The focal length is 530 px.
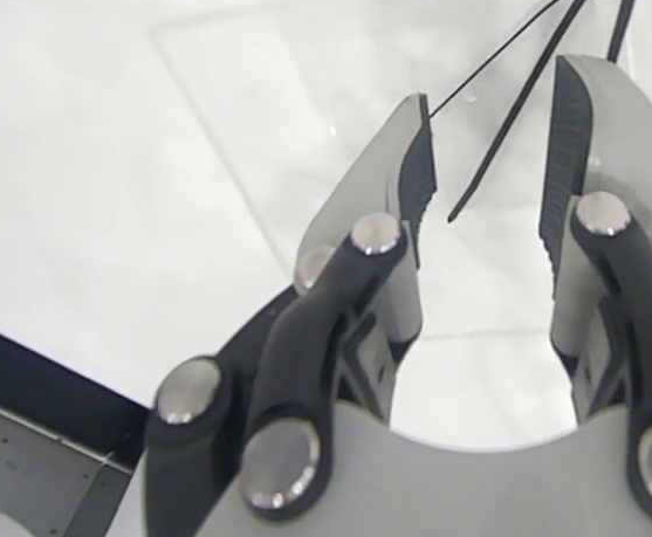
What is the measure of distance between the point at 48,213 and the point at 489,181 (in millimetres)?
156

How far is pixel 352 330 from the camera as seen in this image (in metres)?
0.082

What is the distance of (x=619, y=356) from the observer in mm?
70

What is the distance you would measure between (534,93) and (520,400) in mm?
141

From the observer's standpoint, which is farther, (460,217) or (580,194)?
(460,217)

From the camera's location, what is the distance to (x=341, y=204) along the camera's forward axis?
0.099m

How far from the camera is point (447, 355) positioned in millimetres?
216

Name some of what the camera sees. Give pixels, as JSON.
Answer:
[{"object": "clear stand", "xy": [240, 104]}]

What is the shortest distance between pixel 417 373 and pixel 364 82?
0.130 m

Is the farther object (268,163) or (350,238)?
(268,163)

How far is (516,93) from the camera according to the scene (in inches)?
4.99

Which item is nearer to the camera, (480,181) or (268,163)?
(480,181)

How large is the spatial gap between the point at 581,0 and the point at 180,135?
126 mm

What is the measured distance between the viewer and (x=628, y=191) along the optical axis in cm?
8.2

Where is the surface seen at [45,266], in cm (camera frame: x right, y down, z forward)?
(-10.0, -0.7, 24.4)

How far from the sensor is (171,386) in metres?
0.087

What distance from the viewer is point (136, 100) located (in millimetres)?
170

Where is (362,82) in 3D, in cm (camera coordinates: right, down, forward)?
(0.8, -5.0, 14.0)
